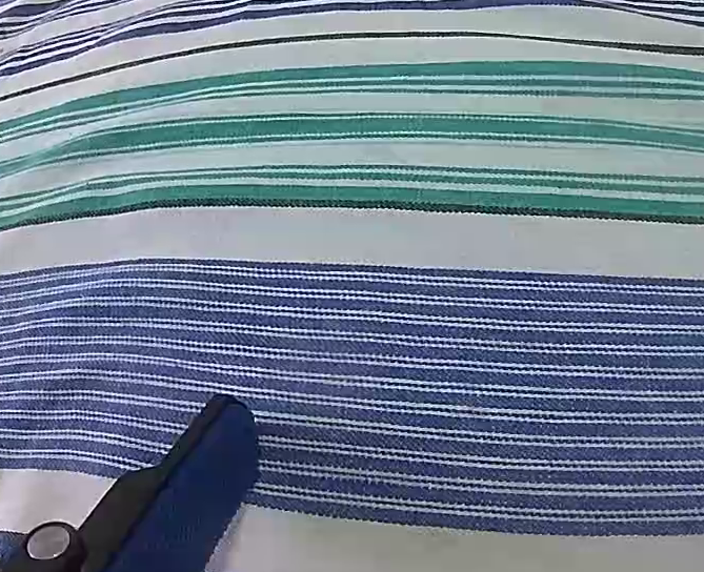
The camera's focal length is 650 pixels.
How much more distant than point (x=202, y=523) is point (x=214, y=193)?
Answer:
Seen from the camera, point (x=214, y=193) lies further off than point (x=202, y=523) by about 5.9 centimetres.
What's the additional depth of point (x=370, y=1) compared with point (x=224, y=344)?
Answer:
Point (x=370, y=1) is more remote from the camera than point (x=224, y=344) by 5.3 centimetres.
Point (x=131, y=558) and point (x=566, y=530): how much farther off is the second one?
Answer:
Subtracting the depth of point (x=131, y=558) from that of point (x=566, y=530) gives 2.2 centimetres.
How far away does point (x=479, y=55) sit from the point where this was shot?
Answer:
From the look of it, point (x=479, y=55) is 16.4 centimetres from the camera.
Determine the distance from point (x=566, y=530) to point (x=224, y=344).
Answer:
As the crow flies, point (x=566, y=530) to point (x=224, y=344) is 7.7 centimetres.
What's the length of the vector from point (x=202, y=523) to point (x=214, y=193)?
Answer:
Going straight from point (x=202, y=523) to point (x=214, y=193) covers 8.5 centimetres.
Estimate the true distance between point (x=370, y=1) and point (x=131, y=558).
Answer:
From point (x=370, y=1) to point (x=131, y=558) it is 16.9 centimetres.
